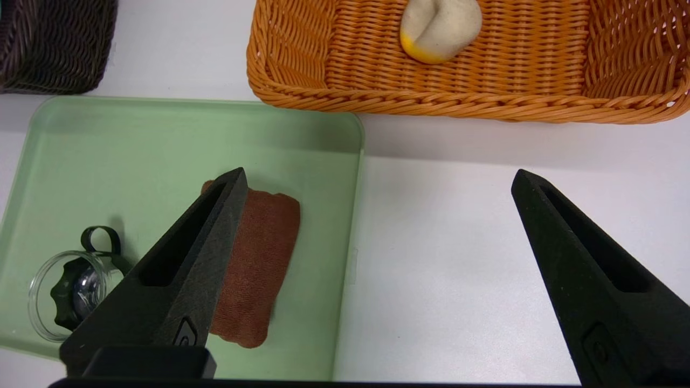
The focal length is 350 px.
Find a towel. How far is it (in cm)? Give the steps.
Location: (259, 259)
Opposite edges: (236, 343), (278, 193)
Apparent span = √((278 − 236)² + (343 − 193)²) = 156 px
Actual span ≈ 12.0 cm
Depth = focal length × actual span ÷ apparent span = 350 × 12.0 ÷ 156 = 26.9 cm
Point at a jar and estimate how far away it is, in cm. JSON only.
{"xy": [69, 293], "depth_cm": 32.4}
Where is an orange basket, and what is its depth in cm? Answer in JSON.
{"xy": [431, 99], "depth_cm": 22.5}
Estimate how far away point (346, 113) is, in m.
0.329
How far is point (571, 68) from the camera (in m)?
0.285
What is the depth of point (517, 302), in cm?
27.7
